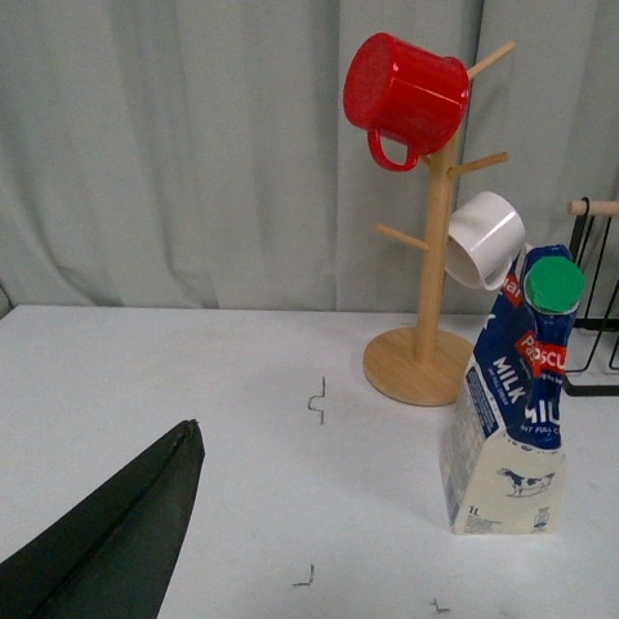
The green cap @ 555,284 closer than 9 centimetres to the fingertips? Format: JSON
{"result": false}

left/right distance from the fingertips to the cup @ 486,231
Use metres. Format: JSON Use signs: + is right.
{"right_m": 0.111}

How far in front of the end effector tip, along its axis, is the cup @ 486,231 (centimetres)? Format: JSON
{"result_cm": 36.7}

